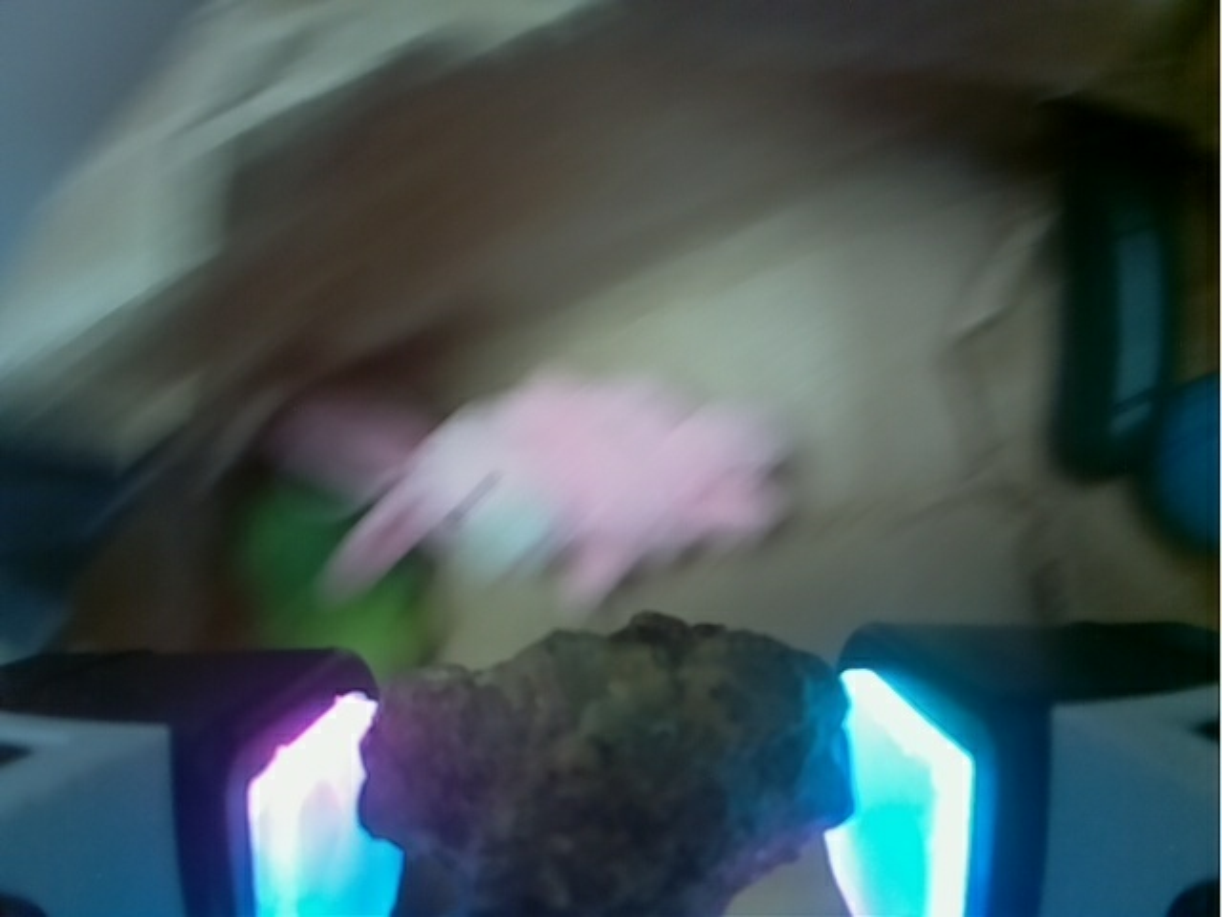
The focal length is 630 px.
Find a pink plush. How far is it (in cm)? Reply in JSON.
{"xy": [613, 476], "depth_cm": 13.4}
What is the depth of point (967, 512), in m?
0.14
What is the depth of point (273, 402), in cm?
15.5
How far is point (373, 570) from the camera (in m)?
0.14
